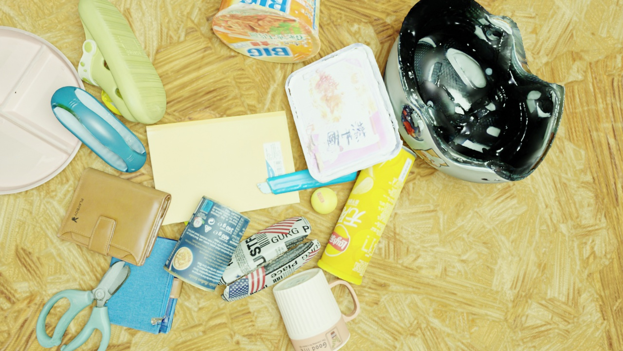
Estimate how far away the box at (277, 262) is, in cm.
65.9
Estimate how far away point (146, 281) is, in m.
0.618
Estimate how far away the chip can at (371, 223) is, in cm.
67.1
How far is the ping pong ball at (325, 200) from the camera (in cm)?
67.7
